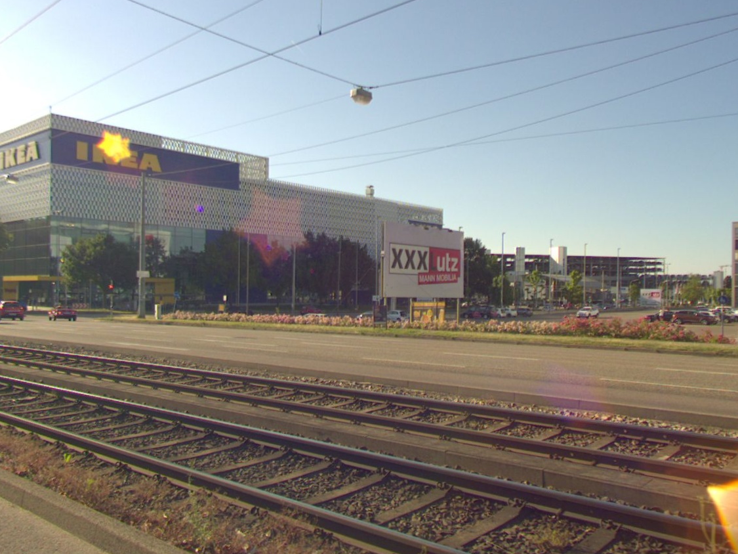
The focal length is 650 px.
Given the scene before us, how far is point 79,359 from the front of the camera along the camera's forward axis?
638 inches

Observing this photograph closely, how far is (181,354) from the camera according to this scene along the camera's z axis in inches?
677

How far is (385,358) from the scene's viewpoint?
1712 centimetres

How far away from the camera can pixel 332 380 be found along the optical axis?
39.8ft

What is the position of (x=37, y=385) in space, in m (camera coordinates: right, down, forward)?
(-5.66, 1.79, 10.89)

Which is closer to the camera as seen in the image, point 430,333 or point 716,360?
point 716,360

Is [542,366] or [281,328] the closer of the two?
[542,366]

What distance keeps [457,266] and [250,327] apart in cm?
1402

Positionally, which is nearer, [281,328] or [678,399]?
[678,399]

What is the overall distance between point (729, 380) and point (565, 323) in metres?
17.8

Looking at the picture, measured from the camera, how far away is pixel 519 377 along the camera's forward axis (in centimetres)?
1287

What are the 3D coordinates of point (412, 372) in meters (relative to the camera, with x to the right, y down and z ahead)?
(0.90, 1.91, 13.60)

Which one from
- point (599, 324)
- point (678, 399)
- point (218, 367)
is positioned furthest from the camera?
point (599, 324)

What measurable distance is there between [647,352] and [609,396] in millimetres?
12544

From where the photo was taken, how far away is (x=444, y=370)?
14.2 meters

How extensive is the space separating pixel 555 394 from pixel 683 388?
2463 mm

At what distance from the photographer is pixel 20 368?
48.6 feet

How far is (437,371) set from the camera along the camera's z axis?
13745 millimetres

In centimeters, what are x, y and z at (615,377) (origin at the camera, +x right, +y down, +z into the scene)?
(471, 187, 1285)

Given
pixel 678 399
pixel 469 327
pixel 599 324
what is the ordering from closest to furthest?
pixel 678 399
pixel 599 324
pixel 469 327

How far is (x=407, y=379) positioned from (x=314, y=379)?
1.75 meters

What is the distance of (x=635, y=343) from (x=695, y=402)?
14.1m

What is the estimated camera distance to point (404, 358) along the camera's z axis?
56.0 ft
